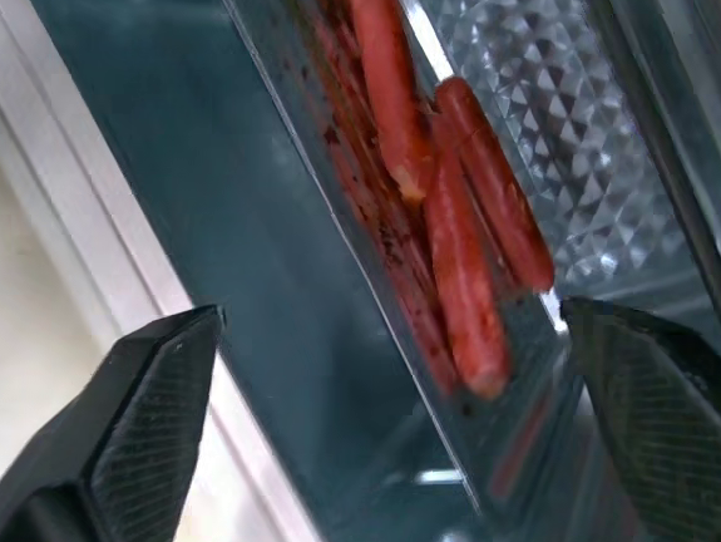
Q1. I'd like the distance from the camera to the tray seen at column 586, row 137. [metres] Digits only.
A1. 0.251

Q2. What's the range from the camera to the surface at column 492, row 24? [metres] Digits only.
A2. 0.257

Q3. Does the surface at column 472, row 321 appear closer to the camera than the surface at column 594, row 387 in this picture?
A3. No.

Q4. Can you tell how far the surface at column 705, row 413 is from the camera? [metres] Digits only.
A4. 0.060

Q5. Next: the surface at column 542, row 151 or the surface at column 628, row 405, which is closer to the camera?
A5. surface at column 628, row 405

